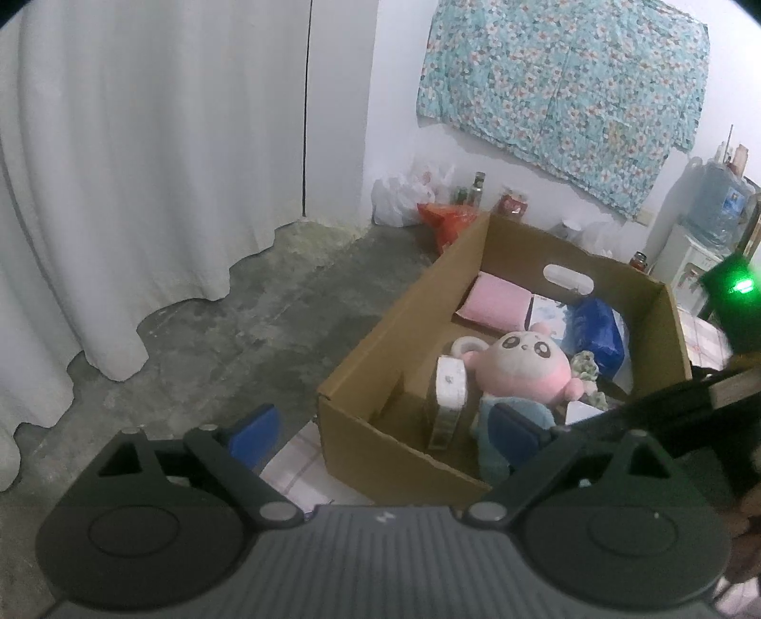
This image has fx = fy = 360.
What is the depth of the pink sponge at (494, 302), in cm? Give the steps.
Actual size ≈ 8.6 cm
Endpoints: (469, 293), (526, 315)
Size in pixels = √((526 − 469)² + (315 − 293)²) = 61 px
Distance = focal length × actual size ÷ size in pixels = 360 × 8.6 ÷ 61 = 50.8 cm
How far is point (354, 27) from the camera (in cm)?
96.4
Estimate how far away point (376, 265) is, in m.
1.35
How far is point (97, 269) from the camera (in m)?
0.71
